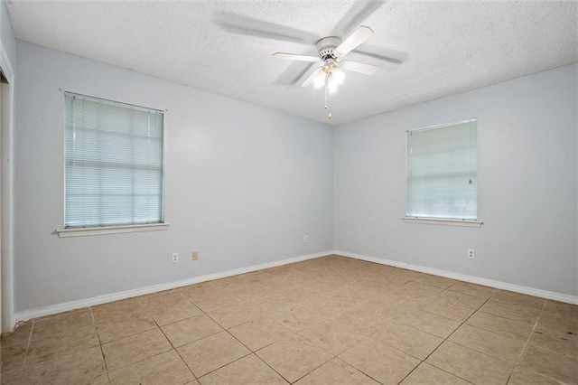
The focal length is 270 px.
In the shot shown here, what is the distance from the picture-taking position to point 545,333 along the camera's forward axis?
2254 millimetres

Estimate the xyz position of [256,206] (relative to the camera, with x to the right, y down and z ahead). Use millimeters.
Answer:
(-524, 222, 4219)

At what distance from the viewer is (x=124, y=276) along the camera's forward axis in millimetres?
3006

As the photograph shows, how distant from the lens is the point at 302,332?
227cm

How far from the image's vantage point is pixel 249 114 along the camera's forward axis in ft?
13.6

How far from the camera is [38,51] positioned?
101 inches

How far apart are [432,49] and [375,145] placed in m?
2.20

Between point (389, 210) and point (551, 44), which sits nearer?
point (551, 44)

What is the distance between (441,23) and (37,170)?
391 cm

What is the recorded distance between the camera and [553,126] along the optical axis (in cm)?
302

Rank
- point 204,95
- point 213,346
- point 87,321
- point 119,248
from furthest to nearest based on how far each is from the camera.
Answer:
point 204,95 > point 119,248 > point 87,321 > point 213,346

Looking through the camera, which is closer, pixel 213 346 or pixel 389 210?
pixel 213 346

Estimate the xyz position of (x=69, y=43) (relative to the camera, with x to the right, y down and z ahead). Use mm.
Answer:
(-2117, -1430, 2557)

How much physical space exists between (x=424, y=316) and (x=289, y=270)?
6.77ft

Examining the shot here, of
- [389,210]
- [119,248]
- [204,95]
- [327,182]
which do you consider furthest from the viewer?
[327,182]

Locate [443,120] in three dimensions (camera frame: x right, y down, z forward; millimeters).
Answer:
(2268, -1051, 3889)

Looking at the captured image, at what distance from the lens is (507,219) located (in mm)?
3320

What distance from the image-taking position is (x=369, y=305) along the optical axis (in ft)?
9.21

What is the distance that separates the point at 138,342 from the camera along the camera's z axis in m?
2.11

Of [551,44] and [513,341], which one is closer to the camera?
[513,341]

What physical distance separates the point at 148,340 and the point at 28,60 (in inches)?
111

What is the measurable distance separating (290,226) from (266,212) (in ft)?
1.88

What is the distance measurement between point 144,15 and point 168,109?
1.31m
